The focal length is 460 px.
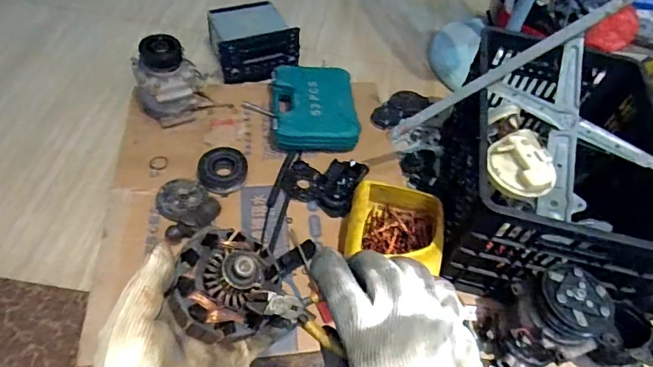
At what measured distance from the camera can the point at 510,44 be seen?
99.9 cm

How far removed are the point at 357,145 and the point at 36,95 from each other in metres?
0.831

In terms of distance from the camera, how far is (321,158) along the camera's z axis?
42.21 inches

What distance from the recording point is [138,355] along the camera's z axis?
26.6 cm

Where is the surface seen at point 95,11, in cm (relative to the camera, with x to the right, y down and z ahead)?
(-73.6, -54.6, 146.4)

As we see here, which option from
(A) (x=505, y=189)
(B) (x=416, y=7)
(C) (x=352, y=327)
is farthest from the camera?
(B) (x=416, y=7)

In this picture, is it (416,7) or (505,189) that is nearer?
(505,189)

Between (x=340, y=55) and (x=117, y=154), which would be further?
(x=340, y=55)

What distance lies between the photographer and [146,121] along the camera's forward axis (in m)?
1.105

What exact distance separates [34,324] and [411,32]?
1.253 metres

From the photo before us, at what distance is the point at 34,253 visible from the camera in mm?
894

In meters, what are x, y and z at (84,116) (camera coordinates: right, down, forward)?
(-0.592, -0.164, 1.125)

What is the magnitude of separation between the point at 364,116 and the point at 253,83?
31.5 centimetres

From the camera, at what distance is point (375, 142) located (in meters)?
1.135

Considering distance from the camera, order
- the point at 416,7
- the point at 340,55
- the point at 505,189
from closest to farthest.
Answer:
the point at 505,189, the point at 340,55, the point at 416,7

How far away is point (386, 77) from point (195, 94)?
53.1 centimetres

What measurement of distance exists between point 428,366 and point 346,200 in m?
0.678

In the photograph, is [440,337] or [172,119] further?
[172,119]

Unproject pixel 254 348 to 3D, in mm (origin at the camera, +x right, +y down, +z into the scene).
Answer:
(-53, 122, 341)

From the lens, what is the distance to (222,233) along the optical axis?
1.147 feet

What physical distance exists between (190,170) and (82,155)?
0.256 meters

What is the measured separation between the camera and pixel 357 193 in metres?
0.921

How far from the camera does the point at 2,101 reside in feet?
3.818
